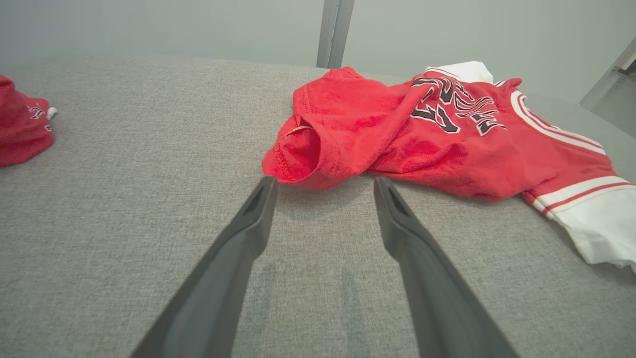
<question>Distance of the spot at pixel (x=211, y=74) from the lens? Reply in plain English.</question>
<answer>Depth: 303 mm.</answer>
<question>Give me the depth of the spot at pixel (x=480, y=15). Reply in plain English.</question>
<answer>Depth: 636 mm.</answer>
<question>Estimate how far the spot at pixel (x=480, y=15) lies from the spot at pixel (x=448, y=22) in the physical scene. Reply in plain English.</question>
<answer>roughly 90 mm</answer>
